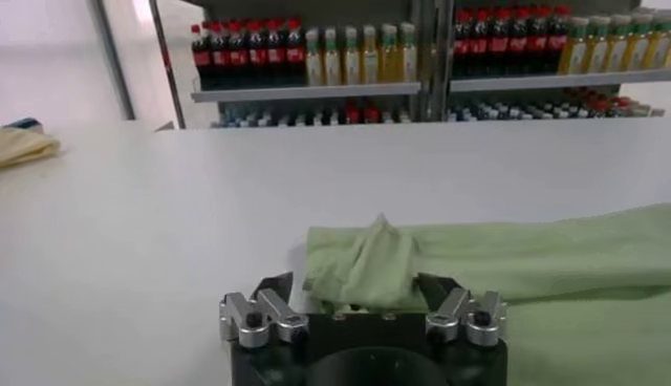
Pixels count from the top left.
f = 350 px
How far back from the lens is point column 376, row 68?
Looks like 51.6 in.

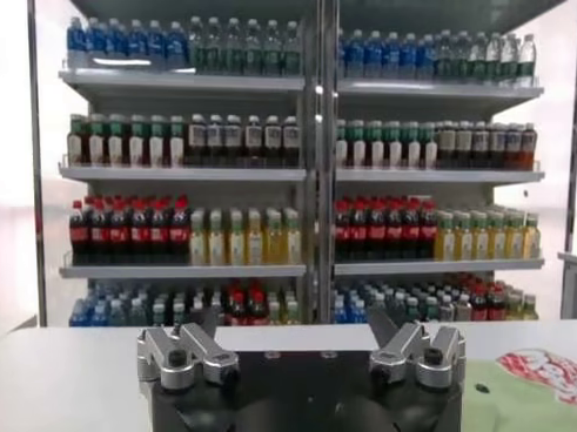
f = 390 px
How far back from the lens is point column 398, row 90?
Looks like 60.0 in.

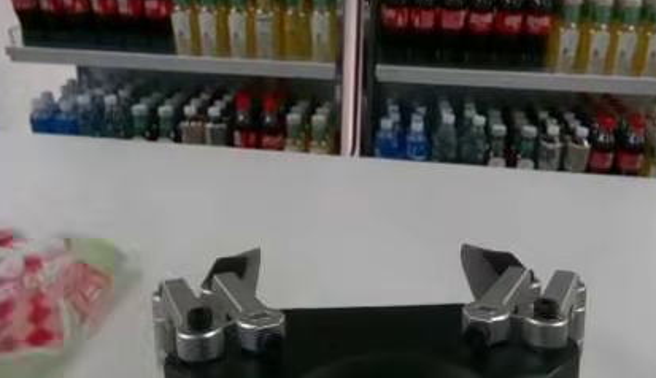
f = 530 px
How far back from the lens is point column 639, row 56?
Looks like 48.5 in.

